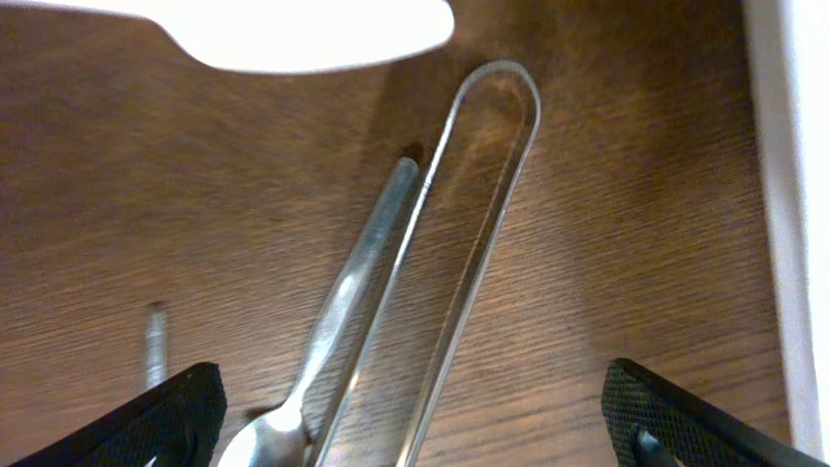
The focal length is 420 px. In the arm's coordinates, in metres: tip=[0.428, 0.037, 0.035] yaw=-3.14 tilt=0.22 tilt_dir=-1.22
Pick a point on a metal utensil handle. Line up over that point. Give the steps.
Metal utensil handle: pixel (355, 273)
Where the gripper would land: (424, 304)
Offset right in the picture: about -0.023 m
Offset up in the picture: about 0.010 m
Picture right, in the arm's axes = (cos(yaw), sin(yaw)) = (cos(-3.14), sin(-3.14)) = (-1.000, -0.002)
Picture up, in the arm's axes = (-sin(yaw), cos(yaw)) = (0.002, -1.000)
Move = offset right * picture right + offset up * picture up = -0.023 * (-1.000, -0.002) + 0.010 * (0.002, -1.000) = (0.023, -0.010) m
New position = tip + move = (0.428, 0.037) + (0.023, -0.010) = (0.451, 0.027) m
Length of the move = sqrt(0.023^2 + (-0.010)^2) = 0.025 m
Lined up already (within 0.02 m)? 0.025 >= 0.02, so no
